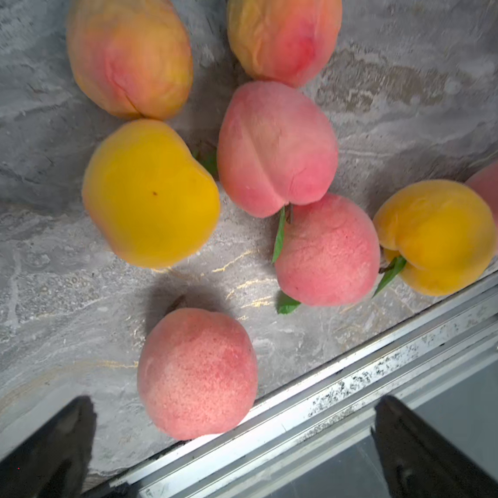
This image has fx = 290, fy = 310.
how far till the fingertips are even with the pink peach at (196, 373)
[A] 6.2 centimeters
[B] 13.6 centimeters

[A]

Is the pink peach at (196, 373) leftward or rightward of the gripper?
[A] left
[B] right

[A]

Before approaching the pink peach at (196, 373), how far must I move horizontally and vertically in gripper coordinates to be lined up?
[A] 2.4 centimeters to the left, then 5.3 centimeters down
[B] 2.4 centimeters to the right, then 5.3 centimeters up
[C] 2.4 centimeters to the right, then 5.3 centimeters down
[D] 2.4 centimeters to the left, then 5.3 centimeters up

[A]

